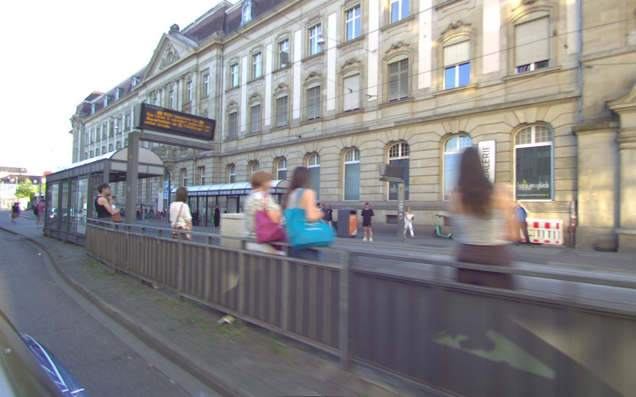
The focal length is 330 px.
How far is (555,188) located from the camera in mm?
14439

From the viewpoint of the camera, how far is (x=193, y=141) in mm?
7166

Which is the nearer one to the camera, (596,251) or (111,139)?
(596,251)

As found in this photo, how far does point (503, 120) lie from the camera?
15.7 m

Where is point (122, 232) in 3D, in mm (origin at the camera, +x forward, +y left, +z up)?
(6066, 3499, -632)

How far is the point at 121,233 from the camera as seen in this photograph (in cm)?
615

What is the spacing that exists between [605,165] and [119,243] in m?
16.4

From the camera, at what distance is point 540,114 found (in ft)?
48.4

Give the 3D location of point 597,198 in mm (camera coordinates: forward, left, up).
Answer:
(12857, -11066, -53)

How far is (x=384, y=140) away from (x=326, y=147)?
454 cm

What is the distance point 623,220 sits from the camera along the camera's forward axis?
40.5ft

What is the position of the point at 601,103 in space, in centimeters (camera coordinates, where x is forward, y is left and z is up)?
(1302, -1136, 361)

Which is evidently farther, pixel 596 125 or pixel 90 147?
pixel 90 147

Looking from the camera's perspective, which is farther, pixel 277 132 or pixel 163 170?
pixel 277 132

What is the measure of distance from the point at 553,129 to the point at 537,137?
71 cm

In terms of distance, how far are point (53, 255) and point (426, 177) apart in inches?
642

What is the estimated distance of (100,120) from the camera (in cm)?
5691

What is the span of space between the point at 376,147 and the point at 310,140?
17.4 feet

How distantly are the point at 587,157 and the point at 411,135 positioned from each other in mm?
7987

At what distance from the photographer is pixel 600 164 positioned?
12.8 metres

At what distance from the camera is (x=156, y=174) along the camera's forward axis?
32.9 feet

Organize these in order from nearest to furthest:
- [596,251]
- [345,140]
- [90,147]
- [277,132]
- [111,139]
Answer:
[596,251], [345,140], [277,132], [111,139], [90,147]

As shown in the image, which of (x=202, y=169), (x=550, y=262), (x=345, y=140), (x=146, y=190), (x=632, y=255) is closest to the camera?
(x=550, y=262)
